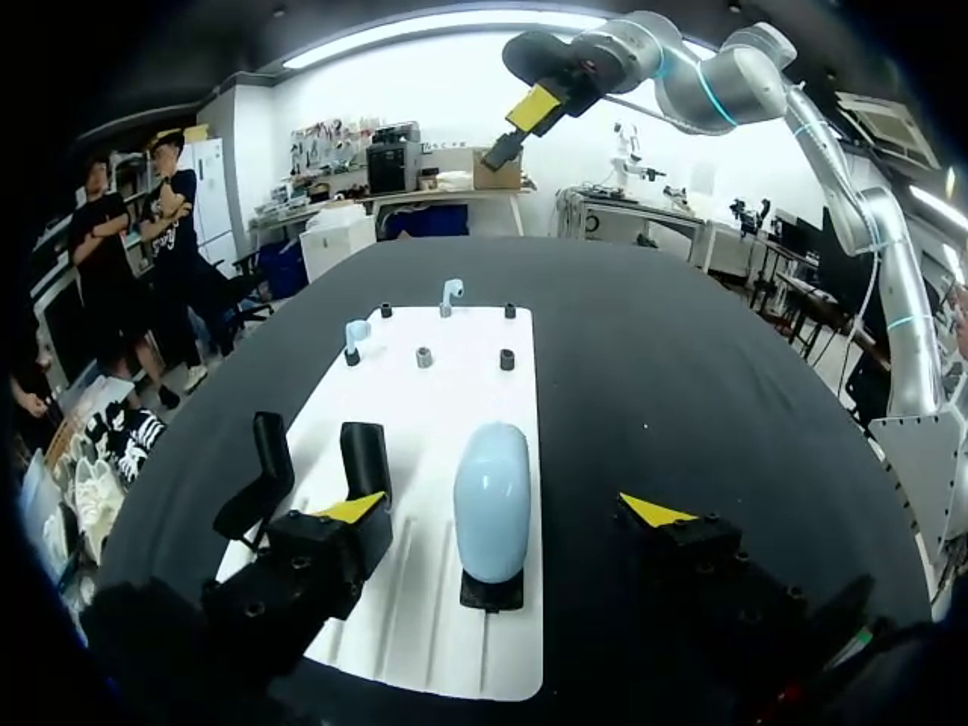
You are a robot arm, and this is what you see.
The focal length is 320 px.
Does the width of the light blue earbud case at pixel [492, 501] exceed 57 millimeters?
no
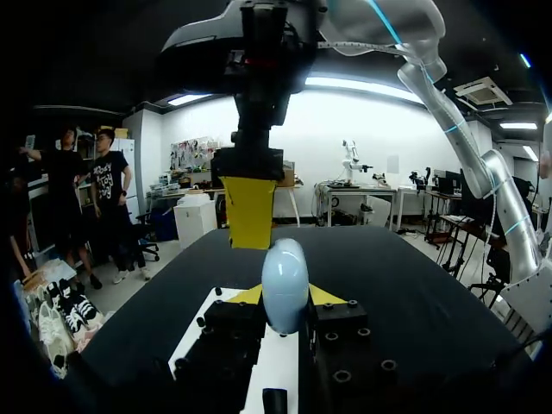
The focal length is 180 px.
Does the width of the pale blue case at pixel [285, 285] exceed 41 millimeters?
no
